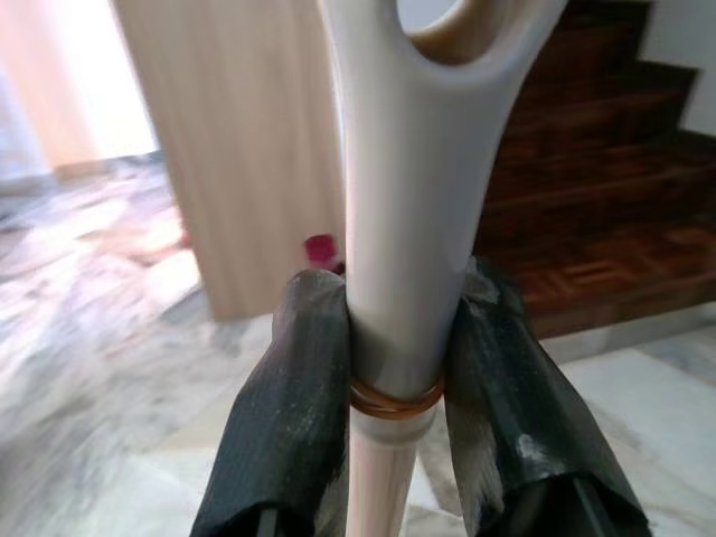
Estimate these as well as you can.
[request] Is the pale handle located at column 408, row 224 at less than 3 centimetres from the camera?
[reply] Nope.
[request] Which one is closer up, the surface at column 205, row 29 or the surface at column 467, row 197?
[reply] The surface at column 467, row 197.
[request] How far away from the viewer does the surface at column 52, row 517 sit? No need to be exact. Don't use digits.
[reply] Ninety-two centimetres.
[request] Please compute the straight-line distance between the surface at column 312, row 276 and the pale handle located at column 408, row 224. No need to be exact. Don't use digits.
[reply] Three centimetres.
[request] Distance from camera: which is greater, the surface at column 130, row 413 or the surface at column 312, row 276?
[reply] The surface at column 130, row 413.
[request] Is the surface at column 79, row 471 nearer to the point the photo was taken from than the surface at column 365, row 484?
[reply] Nope.
